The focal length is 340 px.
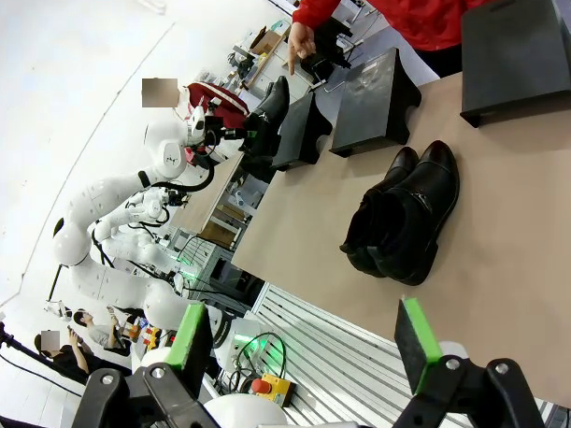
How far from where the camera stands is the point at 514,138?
1.475 feet

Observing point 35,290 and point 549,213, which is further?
point 35,290

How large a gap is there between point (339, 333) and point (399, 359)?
0.672 feet

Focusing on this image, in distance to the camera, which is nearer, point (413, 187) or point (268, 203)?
point (413, 187)

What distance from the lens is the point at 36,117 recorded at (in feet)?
12.040

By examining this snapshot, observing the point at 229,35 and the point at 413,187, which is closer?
the point at 413,187

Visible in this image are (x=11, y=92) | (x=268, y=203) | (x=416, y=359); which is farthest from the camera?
(x=11, y=92)

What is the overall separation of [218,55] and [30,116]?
115.93 inches

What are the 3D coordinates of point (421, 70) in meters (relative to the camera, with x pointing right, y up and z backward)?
(1.077, 1.149, -2.392)

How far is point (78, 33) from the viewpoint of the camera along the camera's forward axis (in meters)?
3.807

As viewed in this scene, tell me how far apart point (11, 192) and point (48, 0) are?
9.772 feet

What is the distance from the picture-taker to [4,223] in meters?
3.485

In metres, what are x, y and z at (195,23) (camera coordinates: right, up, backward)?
(-1.382, 2.910, -4.502)

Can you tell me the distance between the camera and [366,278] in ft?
1.981

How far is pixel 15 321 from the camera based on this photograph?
3.157 m

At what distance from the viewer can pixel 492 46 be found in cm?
45.3

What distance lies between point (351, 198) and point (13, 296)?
4960 millimetres

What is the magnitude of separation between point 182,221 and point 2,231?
10.337 feet

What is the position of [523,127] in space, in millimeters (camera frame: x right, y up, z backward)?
(385, 141, -440)

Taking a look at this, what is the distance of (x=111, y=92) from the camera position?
4165 mm

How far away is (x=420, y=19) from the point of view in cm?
73.8

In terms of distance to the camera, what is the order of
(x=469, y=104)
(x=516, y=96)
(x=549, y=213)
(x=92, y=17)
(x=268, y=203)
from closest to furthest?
(x=549, y=213) < (x=516, y=96) < (x=469, y=104) < (x=268, y=203) < (x=92, y=17)

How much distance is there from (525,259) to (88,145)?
4.885m
